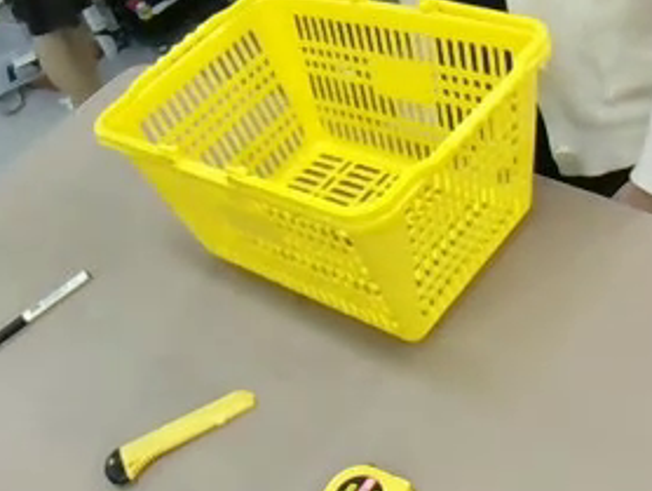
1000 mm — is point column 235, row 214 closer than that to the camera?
Yes

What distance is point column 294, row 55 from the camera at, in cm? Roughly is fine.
Roughly 89 cm

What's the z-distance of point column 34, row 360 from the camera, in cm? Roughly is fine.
Roughly 86 cm

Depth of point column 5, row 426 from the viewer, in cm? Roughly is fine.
Roughly 80 cm

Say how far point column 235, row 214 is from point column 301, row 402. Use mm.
Roughly 170 mm

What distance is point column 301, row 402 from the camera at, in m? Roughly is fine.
Roughly 0.71 m

